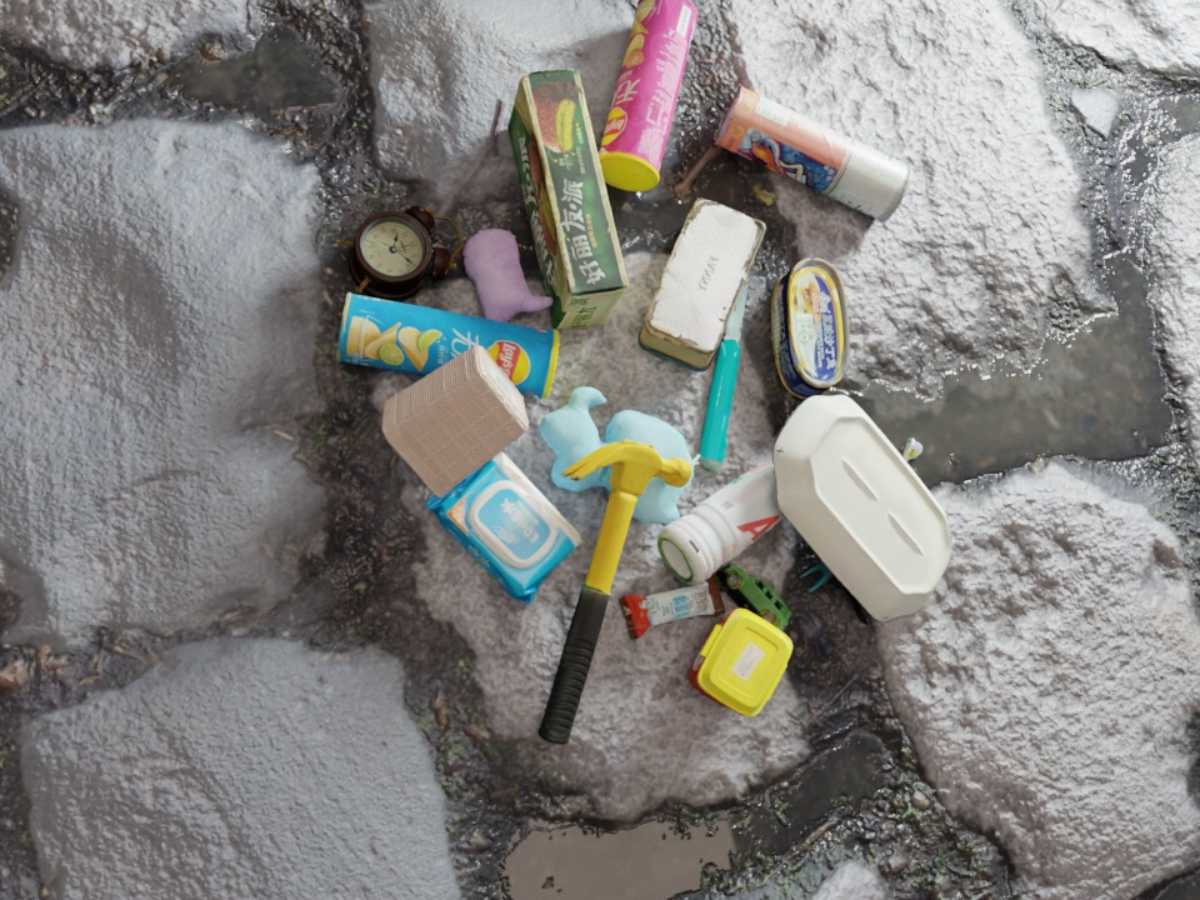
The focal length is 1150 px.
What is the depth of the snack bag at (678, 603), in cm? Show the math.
Edges: (624, 618), (721, 590)
Real span parallel to the image plane ≈ 10.2 cm
Apparent span = √((721 − 624)² + (618 − 590)²) = 101 px
Depth = focal length × real span / apparent span = 1150 × 10.2 / 101 = 116.1 cm
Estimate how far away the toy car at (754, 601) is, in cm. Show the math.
Edges: (717, 573), (790, 616)
Real span parallel to the image plane ≈ 8.7 cm
Apparent span = √((790 − 717)² + (616 − 573)²) = 85 px
Depth = focal length × real span / apparent span = 1150 × 8.7 / 85 = 117.7 cm
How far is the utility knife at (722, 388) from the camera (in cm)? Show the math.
Edges: (740, 286), (713, 472)
Real span parallel to the image plane ≈ 20.3 cm
Apparent span = √((740 − 713)² + (472 − 286)²) = 188 px
Depth = focal length × real span / apparent span = 1150 × 20.3 / 188 = 124.2 cm
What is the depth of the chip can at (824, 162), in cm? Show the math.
Edges: (726, 115), (902, 198)
Real span parallel to the image plane ≈ 21.7 cm
Apparent span = √((902 − 726)² + (198 − 115)²) = 195 px
Depth = focal length × real span / apparent span = 1150 × 21.7 / 195 = 128.0 cm
